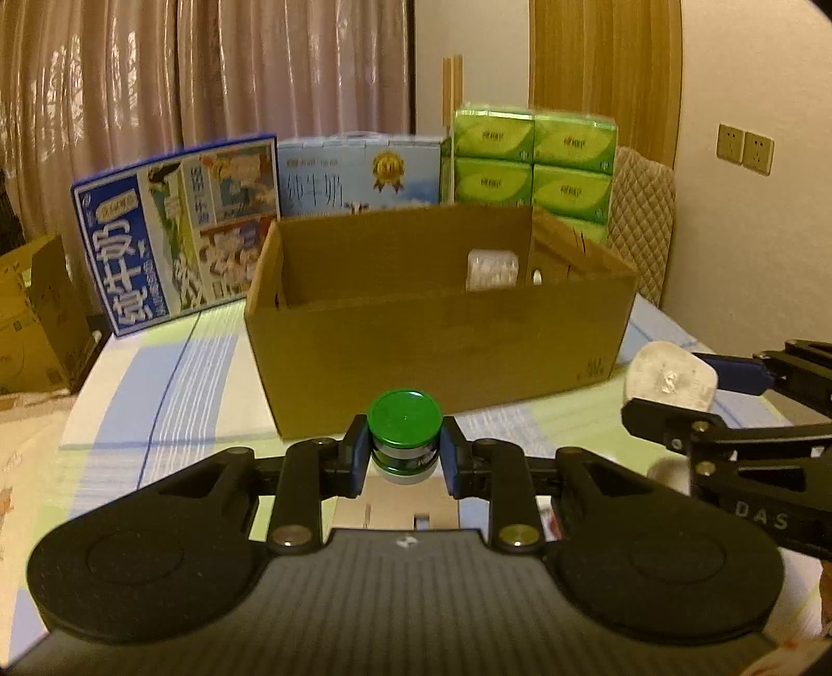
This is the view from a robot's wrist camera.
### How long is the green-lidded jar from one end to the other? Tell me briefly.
I'd say 3.8 centimetres.

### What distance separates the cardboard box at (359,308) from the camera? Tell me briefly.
Somewhere near 25.6 centimetres.

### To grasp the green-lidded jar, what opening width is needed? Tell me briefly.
Looks like 2.4 centimetres.

